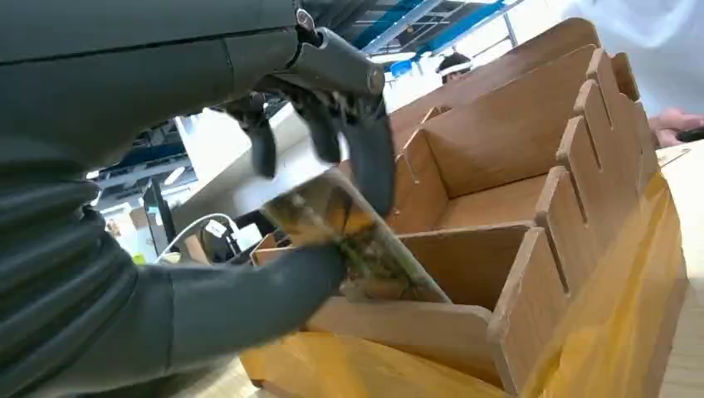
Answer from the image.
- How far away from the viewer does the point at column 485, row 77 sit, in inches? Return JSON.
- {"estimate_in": 8.5}
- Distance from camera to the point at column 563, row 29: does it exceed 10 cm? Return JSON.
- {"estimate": true}
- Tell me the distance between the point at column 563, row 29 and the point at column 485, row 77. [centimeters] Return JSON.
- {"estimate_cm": 4.6}
